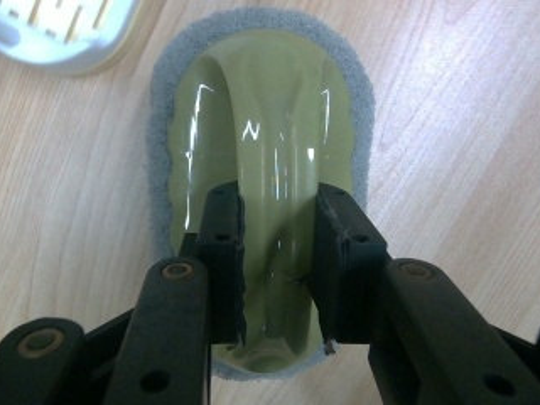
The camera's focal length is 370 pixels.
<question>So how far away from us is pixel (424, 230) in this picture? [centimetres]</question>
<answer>Pixel (424, 230) sits about 17.8 centimetres away.</answer>
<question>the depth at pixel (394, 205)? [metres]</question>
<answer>That's 0.176 metres.</answer>
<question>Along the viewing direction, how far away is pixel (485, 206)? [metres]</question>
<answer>It's about 0.176 metres away.</answer>
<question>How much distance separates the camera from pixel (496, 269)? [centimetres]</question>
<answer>The camera is 18.1 centimetres from pixel (496, 269).</answer>
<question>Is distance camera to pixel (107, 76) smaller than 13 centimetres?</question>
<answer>No</answer>
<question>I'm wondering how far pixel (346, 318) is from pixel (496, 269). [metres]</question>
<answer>Best guess: 0.135 metres.</answer>
